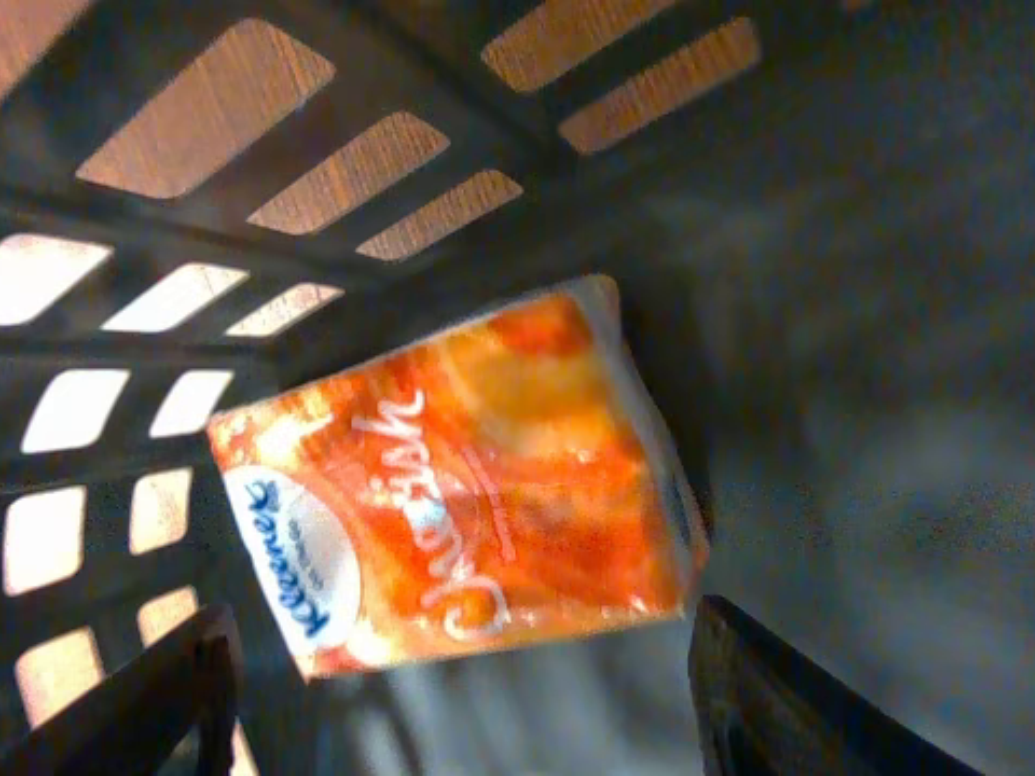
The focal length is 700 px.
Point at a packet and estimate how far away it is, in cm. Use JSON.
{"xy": [464, 509], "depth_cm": 10.8}
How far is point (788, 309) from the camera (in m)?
0.111
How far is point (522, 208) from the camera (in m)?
0.112
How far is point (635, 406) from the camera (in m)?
0.103
